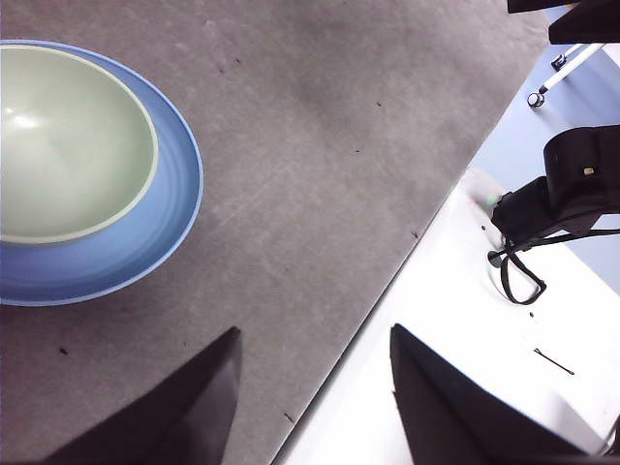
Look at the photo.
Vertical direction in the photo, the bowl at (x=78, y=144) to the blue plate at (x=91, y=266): down.
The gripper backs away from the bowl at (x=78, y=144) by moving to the right.
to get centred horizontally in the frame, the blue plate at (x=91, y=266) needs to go right.
